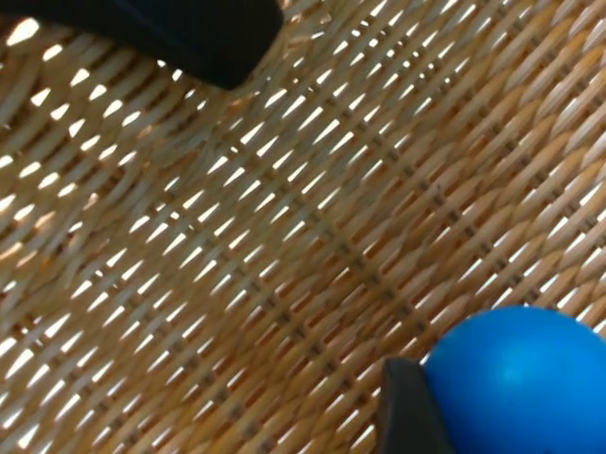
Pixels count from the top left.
Q: Where along the depth axis is the spot at pixel (386, 406), counting from the camera? Give it in m. Leave out the unit.
A: 0.096
Q: Where along the depth axis is the spot at pixel (410, 363), counting from the camera? Give it in m. Leave out the unit.
A: 0.113
Q: Where along the depth axis is the spot at pixel (202, 41), counting from the camera? Give it in m. Leave out the unit.
A: 0.122
Q: Where along the depth axis is the spot at pixel (424, 379), counting from the camera? Give it in m. Leave out the unit.
A: 0.106
Q: Where along the depth axis is the spot at pixel (415, 438), counting from the camera? Give it in m. Leave out the unit.
A: 0.085
Q: Where along the depth axis is the spot at pixel (398, 400), counting from the camera? Give it in m. Leave out the unit.
A: 0.096
